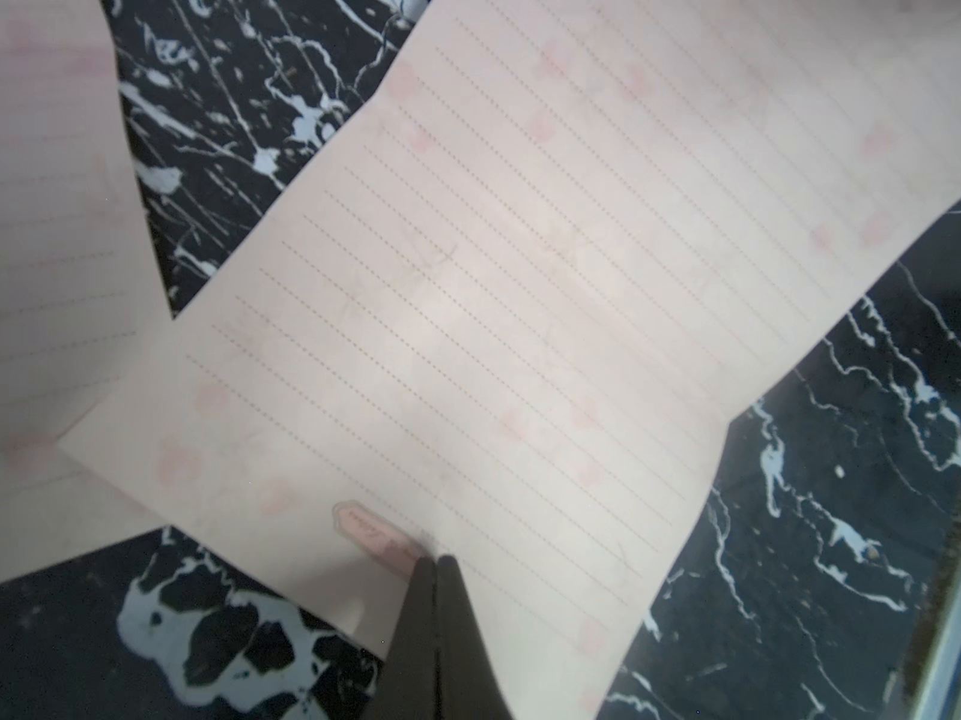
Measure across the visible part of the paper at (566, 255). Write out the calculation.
Physical size ≈ 14.1 cm
Opposite edges: (367, 104), (754, 398)
Apparent size = √((754 - 367)² + (398 - 104)²) = 486 px
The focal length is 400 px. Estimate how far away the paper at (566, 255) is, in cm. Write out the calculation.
Distance from the camera = focal length · physical size / apparent size = 400 · 14.1 / 486 = 11.6 cm
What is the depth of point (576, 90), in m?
0.11
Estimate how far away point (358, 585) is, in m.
0.09
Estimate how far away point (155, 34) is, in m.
0.09
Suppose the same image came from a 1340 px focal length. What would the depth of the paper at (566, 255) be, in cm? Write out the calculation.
Distance from the camera = focal length · physical size / apparent size = 1340 · 14.1 / 486 = 38.9 cm
